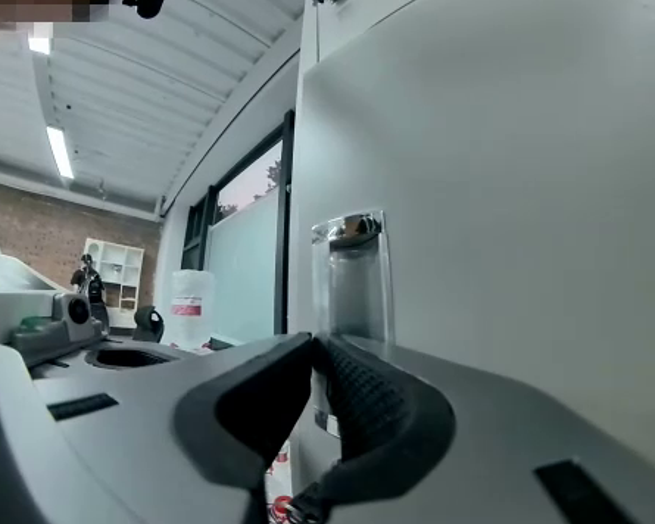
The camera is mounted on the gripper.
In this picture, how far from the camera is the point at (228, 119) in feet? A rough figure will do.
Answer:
The depth is 5 ft.
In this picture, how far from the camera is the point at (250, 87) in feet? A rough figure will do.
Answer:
The depth is 4 ft.
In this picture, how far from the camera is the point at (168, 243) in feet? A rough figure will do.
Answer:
The depth is 9 ft.
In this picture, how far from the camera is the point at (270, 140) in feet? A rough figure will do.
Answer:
The depth is 6 ft.
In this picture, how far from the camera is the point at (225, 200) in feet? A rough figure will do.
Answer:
The depth is 8 ft.
